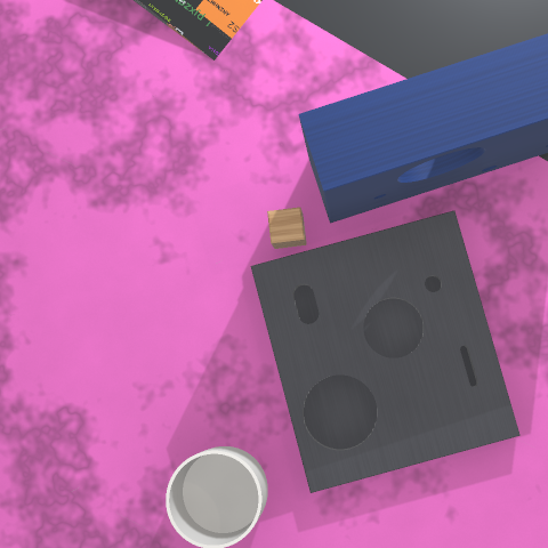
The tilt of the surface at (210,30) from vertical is 79°.
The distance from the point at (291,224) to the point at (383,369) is 4 in.
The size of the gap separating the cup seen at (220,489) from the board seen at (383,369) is 1 in.
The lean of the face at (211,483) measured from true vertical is 90°.
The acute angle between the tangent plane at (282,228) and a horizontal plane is 0°.
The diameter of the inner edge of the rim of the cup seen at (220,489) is 2 in.
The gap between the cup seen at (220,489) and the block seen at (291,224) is 5 in.
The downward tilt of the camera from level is 82°.
